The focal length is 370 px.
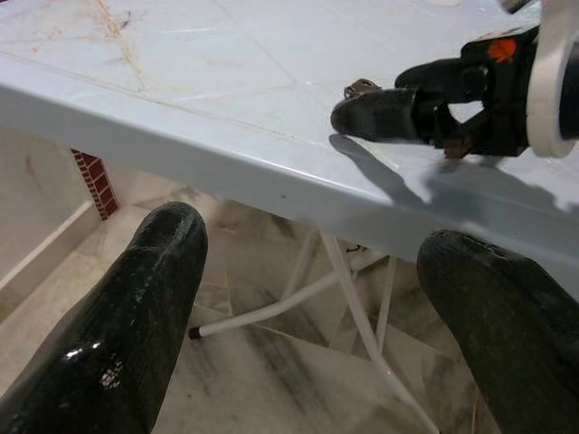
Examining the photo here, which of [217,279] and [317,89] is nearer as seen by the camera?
[317,89]

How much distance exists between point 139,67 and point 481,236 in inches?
10.95

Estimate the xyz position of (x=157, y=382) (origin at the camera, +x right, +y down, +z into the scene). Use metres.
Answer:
(-0.026, 0.032, 0.070)

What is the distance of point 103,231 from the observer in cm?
104.6

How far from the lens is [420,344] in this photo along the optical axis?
91.5cm

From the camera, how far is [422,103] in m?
0.18

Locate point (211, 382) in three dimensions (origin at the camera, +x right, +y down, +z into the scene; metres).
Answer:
(-0.183, 0.378, 0.831)

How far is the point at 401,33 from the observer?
0.38 metres

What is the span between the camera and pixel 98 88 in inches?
10.70

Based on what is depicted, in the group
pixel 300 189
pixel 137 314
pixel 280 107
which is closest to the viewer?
pixel 137 314

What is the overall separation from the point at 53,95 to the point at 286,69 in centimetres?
17.6

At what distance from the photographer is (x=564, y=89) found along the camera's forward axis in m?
0.14

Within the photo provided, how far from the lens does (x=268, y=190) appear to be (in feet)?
0.78

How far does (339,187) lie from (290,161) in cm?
3.7

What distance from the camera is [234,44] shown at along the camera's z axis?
1.095 feet

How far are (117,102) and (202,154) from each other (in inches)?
3.20

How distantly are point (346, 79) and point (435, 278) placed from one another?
0.822 ft

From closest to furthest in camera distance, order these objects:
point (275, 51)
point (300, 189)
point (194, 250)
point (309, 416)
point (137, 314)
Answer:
point (137, 314), point (194, 250), point (300, 189), point (275, 51), point (309, 416)

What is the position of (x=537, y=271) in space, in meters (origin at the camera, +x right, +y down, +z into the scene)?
(0.048, 0.011, 0.072)

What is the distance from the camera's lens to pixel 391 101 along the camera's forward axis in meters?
0.20

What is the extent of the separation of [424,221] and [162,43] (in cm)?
27.0

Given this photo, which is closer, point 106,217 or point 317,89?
point 317,89

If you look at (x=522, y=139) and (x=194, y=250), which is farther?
(x=522, y=139)
